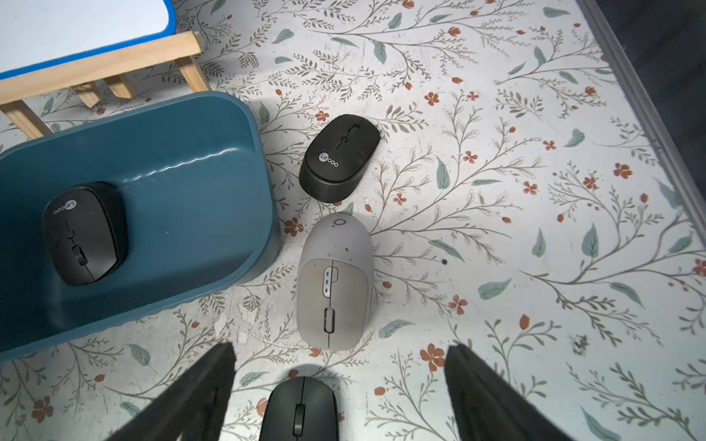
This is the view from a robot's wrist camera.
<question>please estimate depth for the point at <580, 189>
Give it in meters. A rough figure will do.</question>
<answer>Maybe 0.24 meters.</answer>
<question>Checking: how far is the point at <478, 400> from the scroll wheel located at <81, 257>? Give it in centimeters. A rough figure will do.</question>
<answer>~31 centimeters</answer>
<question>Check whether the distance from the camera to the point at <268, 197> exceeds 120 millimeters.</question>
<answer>yes</answer>
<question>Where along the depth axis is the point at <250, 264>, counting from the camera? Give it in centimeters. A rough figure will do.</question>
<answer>17 centimeters, roughly.</answer>
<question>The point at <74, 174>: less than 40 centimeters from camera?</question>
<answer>yes</answer>
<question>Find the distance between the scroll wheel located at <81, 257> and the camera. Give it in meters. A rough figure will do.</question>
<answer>The camera is 0.22 meters from the scroll wheel located at <81, 257>.</answer>
